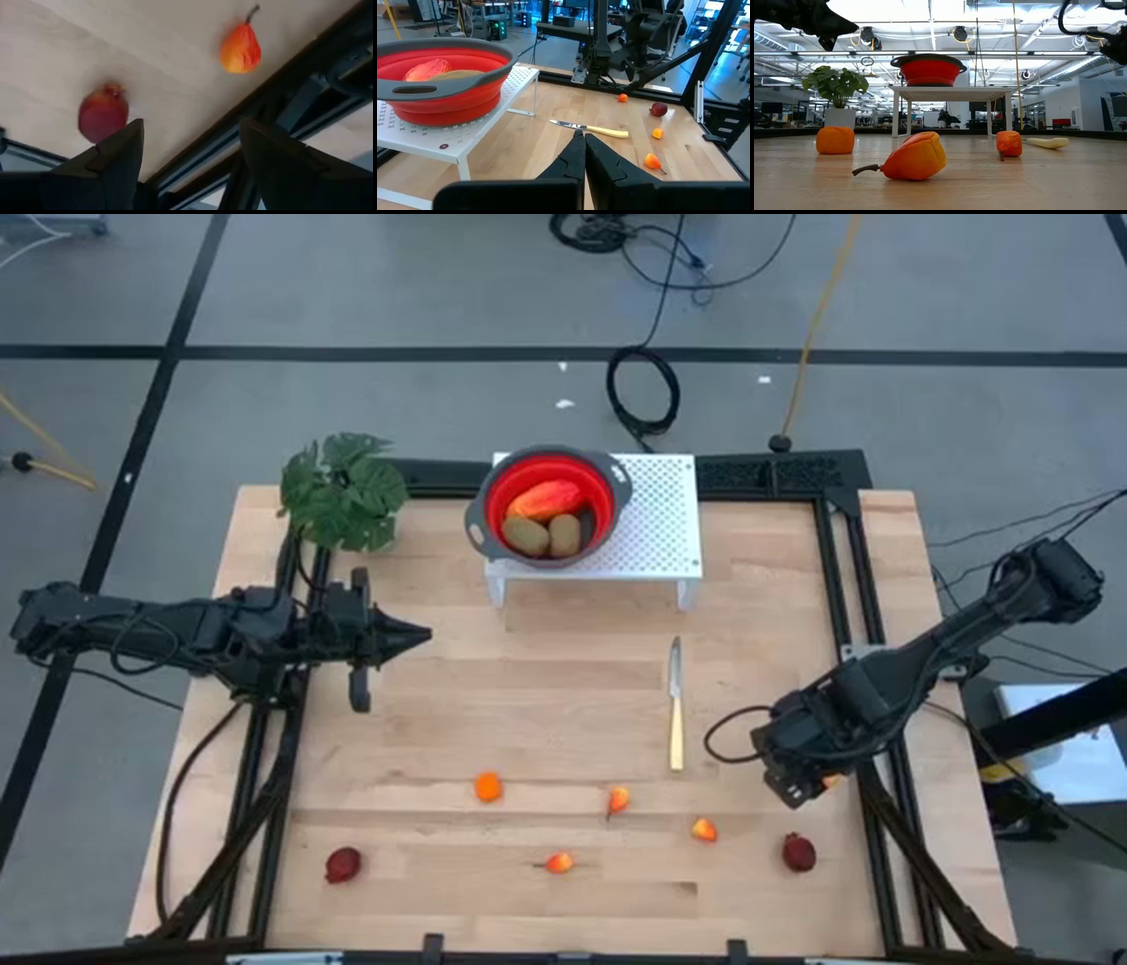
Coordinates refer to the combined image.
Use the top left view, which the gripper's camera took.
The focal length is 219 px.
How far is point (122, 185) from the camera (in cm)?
7.4
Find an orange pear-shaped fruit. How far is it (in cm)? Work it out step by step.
Pixel: (240, 47)
Edges: (223, 40), (256, 39)
Size in the image = √((256 - 223)² + (40 - 39)²) = 33 px
Actual size ≈ 2.4 cm
Distance from the camera = focal length × actual size / size in the image = 219 × 2.4 / 33 = 15.9 cm
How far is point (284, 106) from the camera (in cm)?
16.8
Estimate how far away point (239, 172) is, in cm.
17.2
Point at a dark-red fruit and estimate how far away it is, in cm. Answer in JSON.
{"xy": [103, 113], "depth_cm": 17.7}
